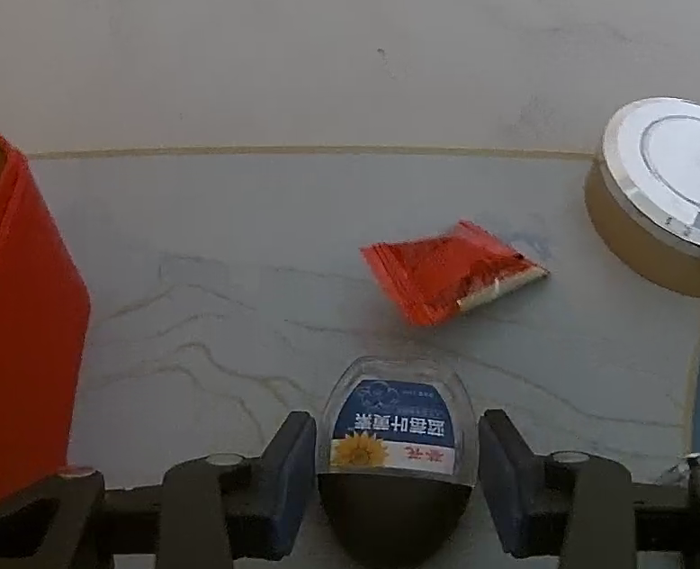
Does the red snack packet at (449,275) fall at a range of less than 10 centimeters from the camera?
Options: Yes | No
No
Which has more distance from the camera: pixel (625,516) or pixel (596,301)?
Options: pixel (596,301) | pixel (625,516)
pixel (596,301)
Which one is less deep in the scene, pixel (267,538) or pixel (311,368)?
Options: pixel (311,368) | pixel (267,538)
pixel (267,538)
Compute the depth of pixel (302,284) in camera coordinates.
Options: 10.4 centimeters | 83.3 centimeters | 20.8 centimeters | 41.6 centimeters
20.8 centimeters
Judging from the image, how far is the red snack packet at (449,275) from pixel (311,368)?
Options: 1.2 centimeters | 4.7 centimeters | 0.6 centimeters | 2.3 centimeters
4.7 centimeters
